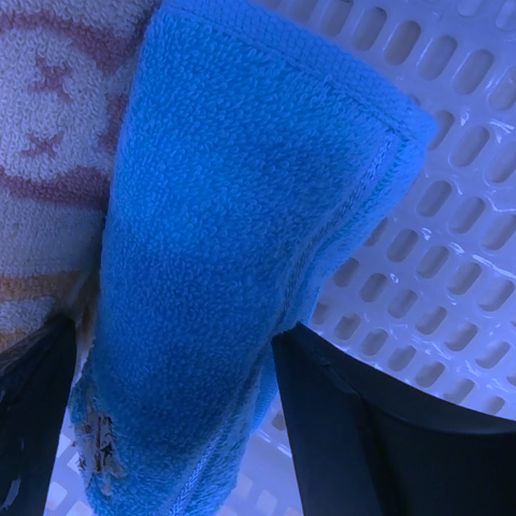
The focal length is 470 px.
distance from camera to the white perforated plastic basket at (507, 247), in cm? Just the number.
12.6
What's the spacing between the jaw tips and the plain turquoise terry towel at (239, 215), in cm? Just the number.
6.5
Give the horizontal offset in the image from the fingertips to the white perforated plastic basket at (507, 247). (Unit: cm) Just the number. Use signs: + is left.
-9.1
